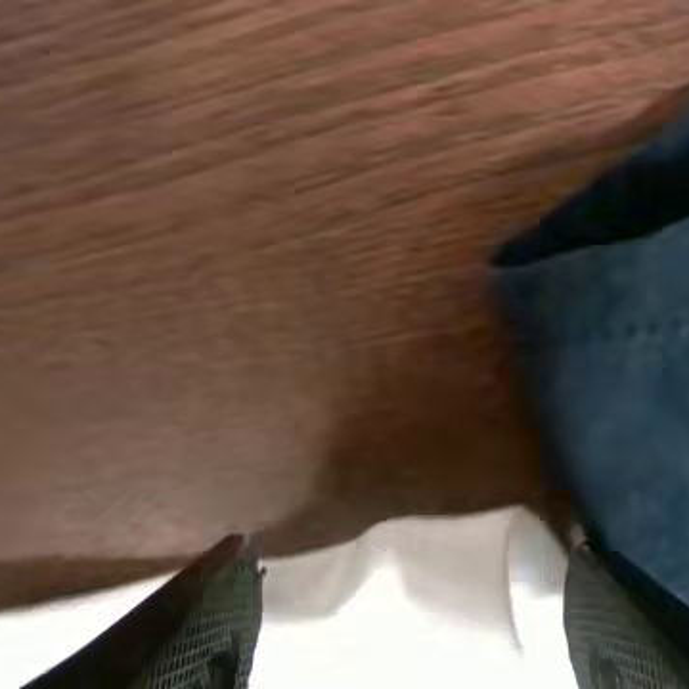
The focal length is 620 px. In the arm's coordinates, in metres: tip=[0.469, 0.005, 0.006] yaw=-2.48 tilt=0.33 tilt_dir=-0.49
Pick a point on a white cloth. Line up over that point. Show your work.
White cloth: at (420, 605)
Going straight down, the gripper lands at: (422, 532)
Gap right in the image ≈ 0.000 m
Gap up in the image ≈ -0.014 m
Image right, in the arm's axes = (cos(yaw), sin(yaw)) = (cos(-2.48), sin(-2.48)) = (-0.789, -0.614)
Image up, in the arm's axes = (-sin(yaw), cos(yaw)) = (0.614, -0.789)
Move = gap right * image right + gap up * image up = 0.000 * (-0.789, -0.614) + (-0.014) * (0.614, -0.789) = (-0.009, 0.011) m
Target = tip + move = (0.469, 0.005) + (-0.009, 0.011) = (0.460, 0.016) m
Distance to move = sqrt((-0.009)^2 + 0.011^2) = 0.014 m
Lined up to begin with (within 0.02 m)? 0.014 < 0.02, so yes
